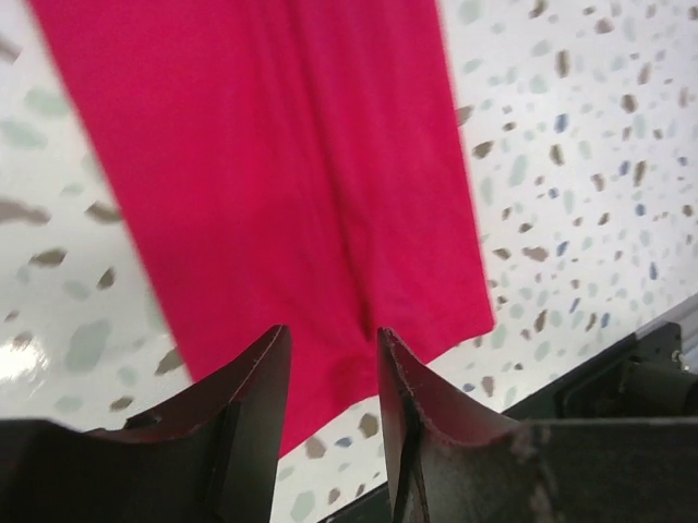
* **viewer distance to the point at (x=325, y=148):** 0.25 metres
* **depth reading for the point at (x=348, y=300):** 0.26 metres
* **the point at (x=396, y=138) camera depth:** 0.27 metres
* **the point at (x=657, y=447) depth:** 0.03 metres
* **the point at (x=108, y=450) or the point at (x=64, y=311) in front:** The point at (x=108, y=450)
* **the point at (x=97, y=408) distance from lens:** 0.21 metres
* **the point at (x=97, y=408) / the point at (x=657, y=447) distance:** 0.24 metres
